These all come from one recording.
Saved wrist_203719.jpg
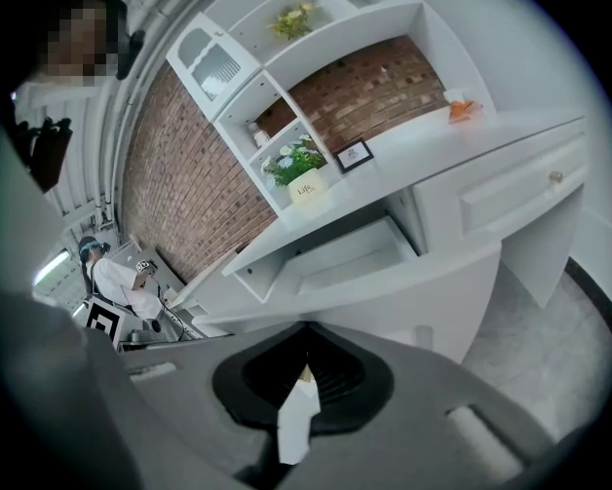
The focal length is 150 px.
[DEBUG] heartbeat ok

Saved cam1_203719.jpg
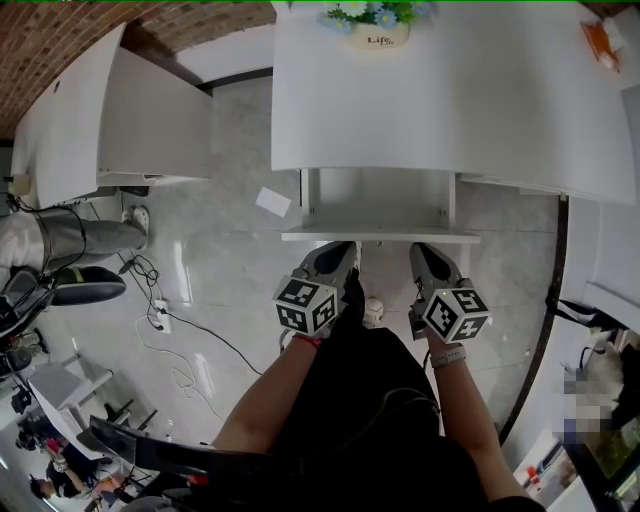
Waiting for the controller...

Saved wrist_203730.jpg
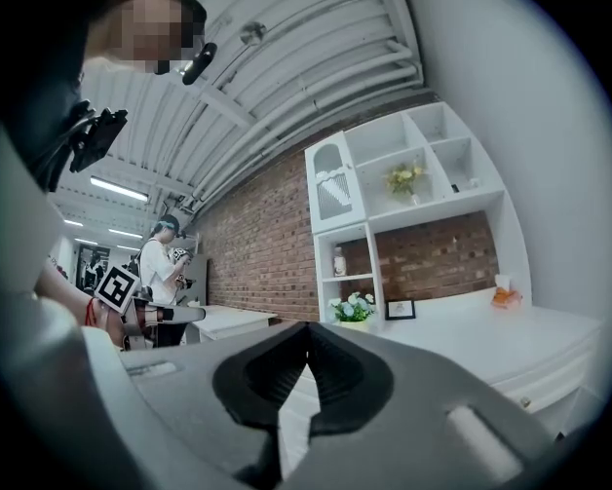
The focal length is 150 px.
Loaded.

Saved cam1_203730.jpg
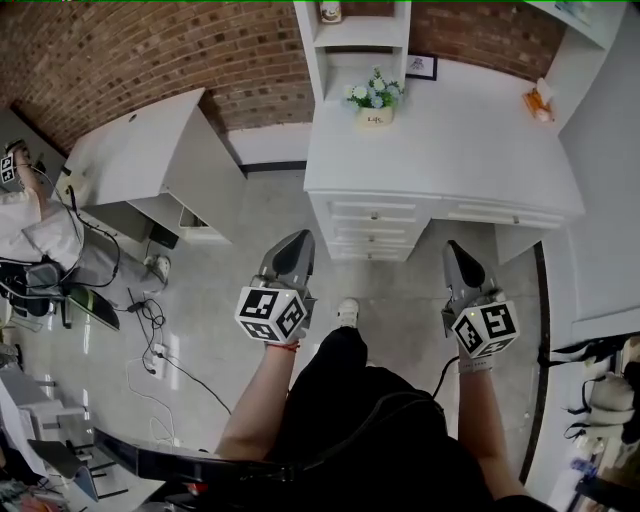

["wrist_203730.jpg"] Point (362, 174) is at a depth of 0.78 m.
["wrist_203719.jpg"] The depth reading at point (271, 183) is 0.40 m.
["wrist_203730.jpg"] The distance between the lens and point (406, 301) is 0.67 m.
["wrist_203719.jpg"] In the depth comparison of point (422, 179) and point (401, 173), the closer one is point (422, 179).
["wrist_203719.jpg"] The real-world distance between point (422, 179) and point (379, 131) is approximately 0.71 m.
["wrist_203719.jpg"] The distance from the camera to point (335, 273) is 0.40 m.
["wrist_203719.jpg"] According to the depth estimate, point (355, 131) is 0.62 m from the camera.
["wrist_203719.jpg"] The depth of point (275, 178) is 0.39 m.
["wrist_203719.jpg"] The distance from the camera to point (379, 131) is 0.59 m.
